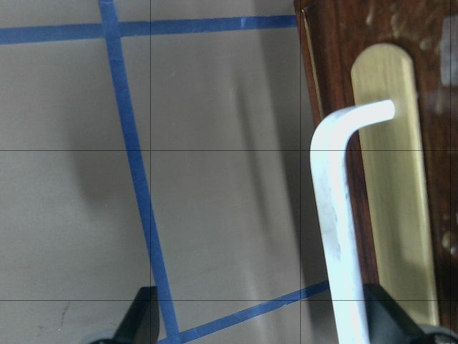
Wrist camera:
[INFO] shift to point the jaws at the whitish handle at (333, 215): right by 3.1 centimeters, up by 4.2 centimeters
